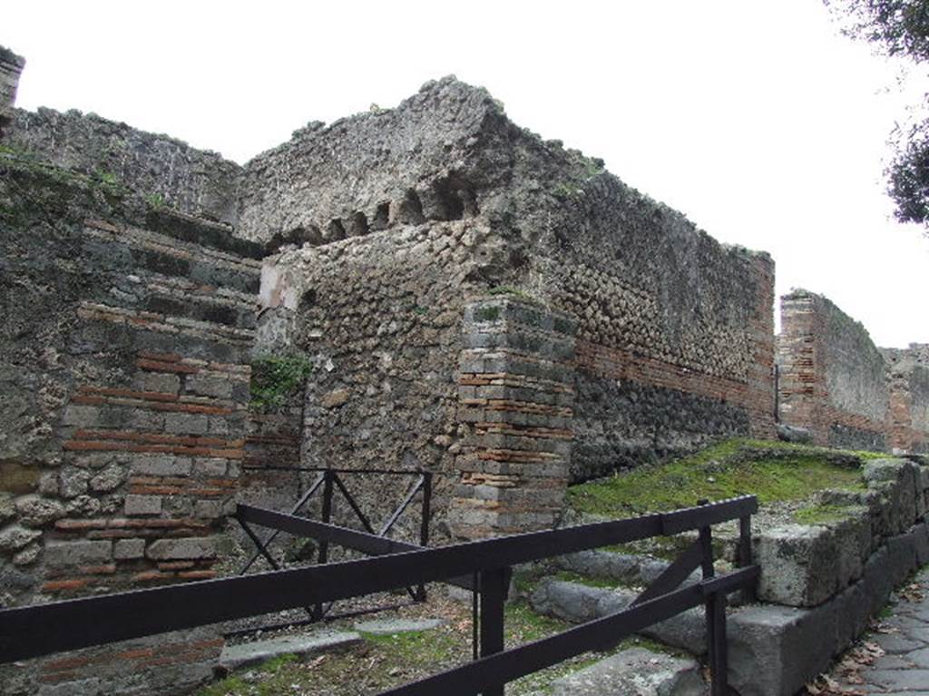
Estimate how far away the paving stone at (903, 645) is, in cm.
492.2
